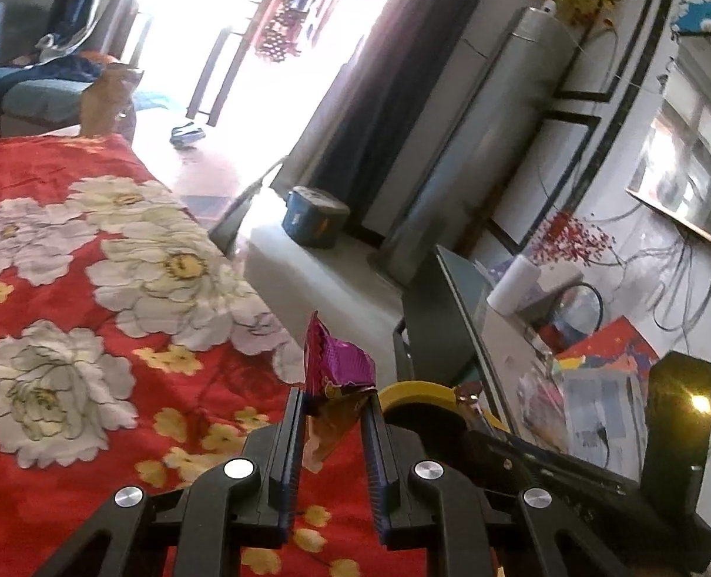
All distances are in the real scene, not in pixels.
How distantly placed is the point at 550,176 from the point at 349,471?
1735 millimetres

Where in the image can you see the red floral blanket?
[13, 290]

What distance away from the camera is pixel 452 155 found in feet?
5.758

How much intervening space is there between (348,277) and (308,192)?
52.9 centimetres

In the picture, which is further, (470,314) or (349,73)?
(349,73)

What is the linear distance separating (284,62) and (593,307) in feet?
8.915

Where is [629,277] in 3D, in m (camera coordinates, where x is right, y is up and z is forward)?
(0.841, 0.049, 0.873)

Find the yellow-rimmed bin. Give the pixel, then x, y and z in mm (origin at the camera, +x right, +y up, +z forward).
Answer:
(416,393), at (77, -130, 432)

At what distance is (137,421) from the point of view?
0.170 meters

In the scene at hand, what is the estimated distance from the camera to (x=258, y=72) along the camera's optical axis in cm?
244.6

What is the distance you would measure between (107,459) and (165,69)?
9.035ft

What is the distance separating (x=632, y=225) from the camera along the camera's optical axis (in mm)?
935

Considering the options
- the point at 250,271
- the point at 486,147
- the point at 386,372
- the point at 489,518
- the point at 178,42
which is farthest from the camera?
the point at 178,42

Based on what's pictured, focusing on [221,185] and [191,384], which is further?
[221,185]

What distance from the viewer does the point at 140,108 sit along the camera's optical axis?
4.338 feet

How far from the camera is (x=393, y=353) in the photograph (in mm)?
1461

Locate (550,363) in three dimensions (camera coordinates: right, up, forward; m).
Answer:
(0.560, -0.203, 0.909)

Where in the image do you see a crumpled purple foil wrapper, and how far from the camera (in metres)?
(339, 375), 0.111 metres

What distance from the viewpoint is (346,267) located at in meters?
1.919

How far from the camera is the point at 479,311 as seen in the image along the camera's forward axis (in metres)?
1.033
